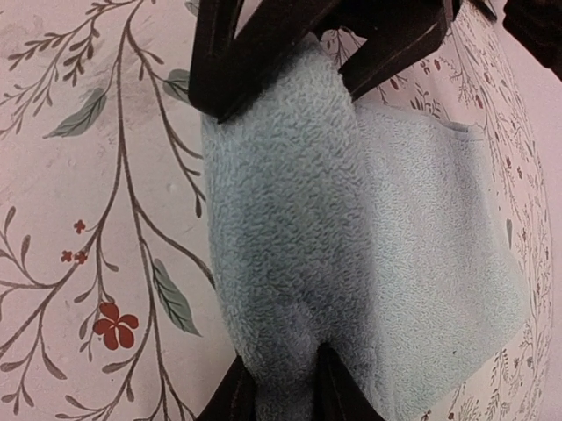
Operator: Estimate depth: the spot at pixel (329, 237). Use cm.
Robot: 7.9 centimeters
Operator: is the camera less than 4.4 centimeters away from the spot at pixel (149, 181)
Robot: No
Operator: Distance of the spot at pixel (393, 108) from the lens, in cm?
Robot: 15.7 centimeters
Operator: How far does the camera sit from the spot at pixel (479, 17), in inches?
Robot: 13.6 inches
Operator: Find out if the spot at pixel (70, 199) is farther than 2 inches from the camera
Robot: Yes
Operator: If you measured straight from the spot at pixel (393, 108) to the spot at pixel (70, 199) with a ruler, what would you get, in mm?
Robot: 163 millimeters
